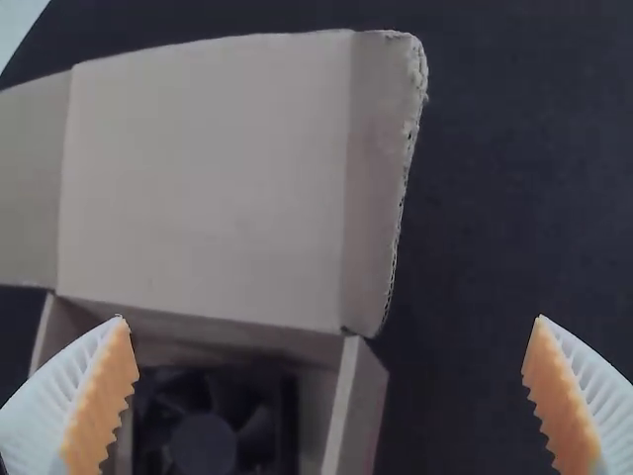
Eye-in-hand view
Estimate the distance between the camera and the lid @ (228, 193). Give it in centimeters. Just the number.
23.1
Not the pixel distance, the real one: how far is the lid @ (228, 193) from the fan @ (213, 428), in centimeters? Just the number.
12.3
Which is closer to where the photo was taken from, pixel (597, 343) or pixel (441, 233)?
pixel (597, 343)
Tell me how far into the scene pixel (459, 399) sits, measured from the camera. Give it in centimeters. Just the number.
28.3
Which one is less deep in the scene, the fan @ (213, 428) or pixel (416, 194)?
fan @ (213, 428)
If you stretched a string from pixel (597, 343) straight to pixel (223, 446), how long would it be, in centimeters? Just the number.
21.4
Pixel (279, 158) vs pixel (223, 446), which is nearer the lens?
pixel (279, 158)
